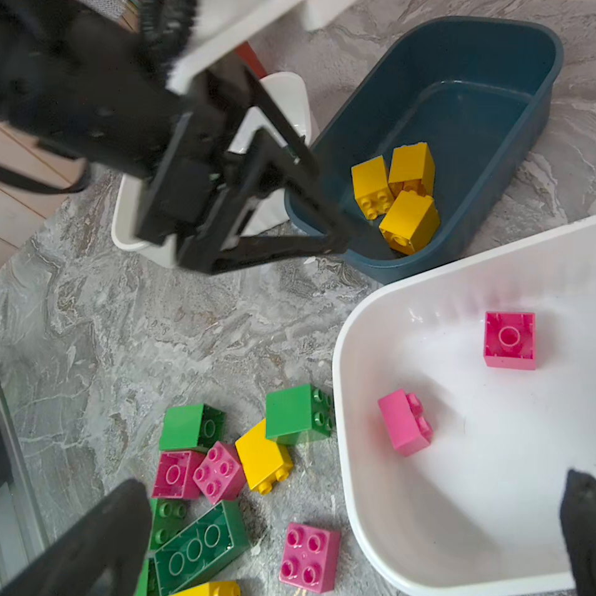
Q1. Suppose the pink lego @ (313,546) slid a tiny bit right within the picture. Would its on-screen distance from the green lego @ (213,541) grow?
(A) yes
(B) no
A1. (A)

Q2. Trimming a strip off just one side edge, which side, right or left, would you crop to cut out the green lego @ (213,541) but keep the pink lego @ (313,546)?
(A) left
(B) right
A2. (A)

